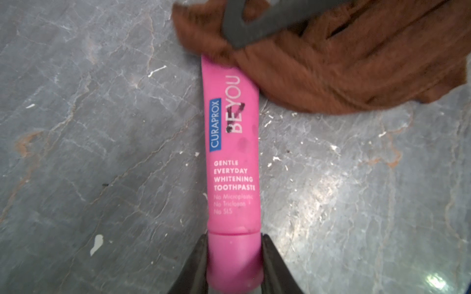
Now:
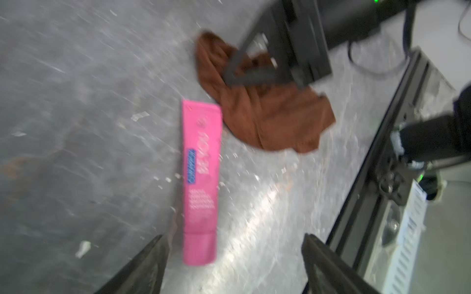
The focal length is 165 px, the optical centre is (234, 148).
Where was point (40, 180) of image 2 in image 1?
[50, 157]
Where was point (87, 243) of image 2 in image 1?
[100, 237]
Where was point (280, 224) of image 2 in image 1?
[382, 224]
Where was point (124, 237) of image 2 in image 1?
[142, 232]
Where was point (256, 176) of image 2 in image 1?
[332, 146]
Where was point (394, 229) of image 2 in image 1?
out of view
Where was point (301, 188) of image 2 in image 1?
[419, 163]
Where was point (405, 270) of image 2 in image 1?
out of view
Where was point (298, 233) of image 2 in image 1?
[421, 242]
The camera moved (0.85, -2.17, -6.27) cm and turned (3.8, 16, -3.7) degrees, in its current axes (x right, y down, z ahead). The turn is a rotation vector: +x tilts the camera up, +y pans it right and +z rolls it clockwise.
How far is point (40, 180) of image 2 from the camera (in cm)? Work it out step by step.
Same point in image 1: (50, 157)
Lens distortion: small
Corrected for the turn = (50, 157) rotated by (-3.8, -16, 3.7) degrees = (-108, 155)
Shift in x = -108 − 40 = -148 px
Pixels from centre = -108 − 234 = -342 px
Depth = (focal length × move right − pixels from centre × move ahead) ÷ shift = (165 × 0.85 − (-342) × (-6.27)) ÷ (-148) = (140.25 − 2144.34) ÷ (-148) = -2004.09 ÷ (-148) = 13.5 cm
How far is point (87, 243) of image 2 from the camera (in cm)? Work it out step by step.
Same point in image 1: (100, 237)
Lens distortion: small, but non-square pixels can throw off triangulation
Depth ≈ 13.5 cm
